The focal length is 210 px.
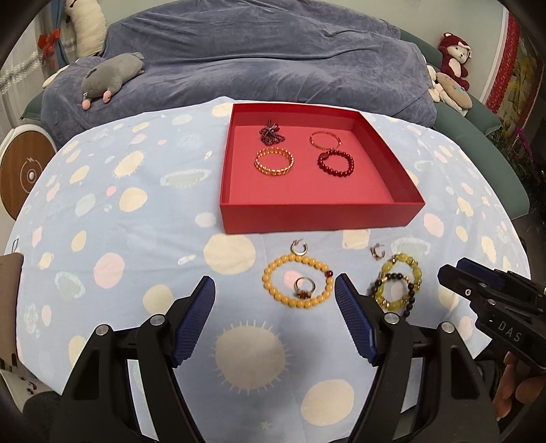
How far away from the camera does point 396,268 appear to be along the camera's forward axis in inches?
8.49

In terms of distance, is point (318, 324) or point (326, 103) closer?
point (318, 324)

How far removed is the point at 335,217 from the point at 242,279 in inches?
4.55

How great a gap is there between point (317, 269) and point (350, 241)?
2.19 inches

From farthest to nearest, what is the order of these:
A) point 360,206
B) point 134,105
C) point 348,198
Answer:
point 134,105, point 348,198, point 360,206

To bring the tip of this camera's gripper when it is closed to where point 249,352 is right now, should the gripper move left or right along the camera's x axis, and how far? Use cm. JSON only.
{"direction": "left", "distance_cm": 2.1}

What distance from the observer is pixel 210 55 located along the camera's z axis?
0.879m

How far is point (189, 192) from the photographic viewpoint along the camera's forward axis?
25.9 centimetres

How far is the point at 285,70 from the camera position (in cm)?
77.3

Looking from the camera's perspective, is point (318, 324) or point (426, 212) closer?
point (318, 324)

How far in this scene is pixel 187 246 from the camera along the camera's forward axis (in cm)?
21.4

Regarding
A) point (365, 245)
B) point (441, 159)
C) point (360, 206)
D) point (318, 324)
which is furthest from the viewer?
point (441, 159)

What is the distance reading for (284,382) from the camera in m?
0.143

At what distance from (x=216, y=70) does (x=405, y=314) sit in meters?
1.054

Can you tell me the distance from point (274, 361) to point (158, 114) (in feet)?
1.738

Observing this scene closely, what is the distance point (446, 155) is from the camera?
413mm

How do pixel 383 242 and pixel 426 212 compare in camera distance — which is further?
pixel 426 212

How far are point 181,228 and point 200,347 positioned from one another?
133mm

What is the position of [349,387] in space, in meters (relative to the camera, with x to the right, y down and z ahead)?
(0.070, 0.153, 0.139)

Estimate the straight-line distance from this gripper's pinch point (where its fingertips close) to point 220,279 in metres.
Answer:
0.087

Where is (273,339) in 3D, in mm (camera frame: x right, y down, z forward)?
(0, 105, 167)

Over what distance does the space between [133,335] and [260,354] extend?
4.94 inches

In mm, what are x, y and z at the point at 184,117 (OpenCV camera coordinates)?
(-192, -225, 386)

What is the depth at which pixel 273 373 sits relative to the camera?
0.484 feet

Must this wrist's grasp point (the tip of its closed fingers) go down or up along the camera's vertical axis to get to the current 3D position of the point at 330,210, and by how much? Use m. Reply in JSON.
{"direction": "up", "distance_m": 0.046}

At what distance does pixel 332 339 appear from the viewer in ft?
0.554

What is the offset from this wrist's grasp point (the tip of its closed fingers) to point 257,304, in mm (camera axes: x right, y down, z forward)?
(-15, 43, 55)
